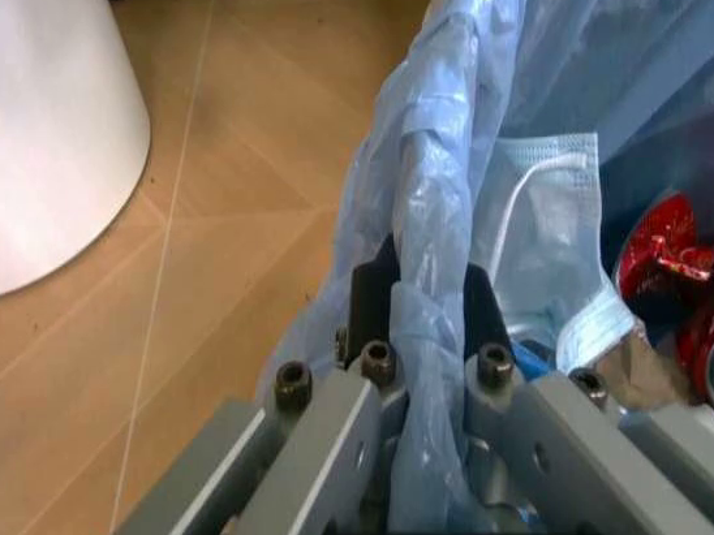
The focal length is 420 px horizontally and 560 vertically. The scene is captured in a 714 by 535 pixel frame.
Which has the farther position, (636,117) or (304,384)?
(636,117)

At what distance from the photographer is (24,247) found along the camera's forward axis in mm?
499

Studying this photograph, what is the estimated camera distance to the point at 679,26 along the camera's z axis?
0.159 m

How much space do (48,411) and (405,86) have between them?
0.525 meters

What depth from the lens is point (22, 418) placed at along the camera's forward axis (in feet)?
1.546

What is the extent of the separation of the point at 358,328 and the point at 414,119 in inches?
1.60

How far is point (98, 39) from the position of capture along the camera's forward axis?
497 millimetres

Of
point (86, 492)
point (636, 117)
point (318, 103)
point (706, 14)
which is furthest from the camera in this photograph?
point (318, 103)

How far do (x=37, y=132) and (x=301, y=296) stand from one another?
1.001 feet

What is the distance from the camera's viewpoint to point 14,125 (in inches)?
16.85

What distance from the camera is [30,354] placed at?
1.644 ft

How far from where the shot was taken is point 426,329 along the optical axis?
0.091m

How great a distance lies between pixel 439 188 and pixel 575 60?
0.119m

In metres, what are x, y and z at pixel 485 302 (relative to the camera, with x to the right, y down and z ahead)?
(0.033, 0.007, 0.106)

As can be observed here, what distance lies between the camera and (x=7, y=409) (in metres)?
0.476

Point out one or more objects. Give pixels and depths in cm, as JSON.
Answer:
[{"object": "folded bag", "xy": [418, 201], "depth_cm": 9.6}, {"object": "face mask", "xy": [551, 233], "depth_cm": 17.7}]

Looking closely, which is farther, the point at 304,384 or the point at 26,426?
the point at 26,426

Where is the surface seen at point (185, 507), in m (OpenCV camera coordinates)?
(-0.027, 0.028, 0.068)
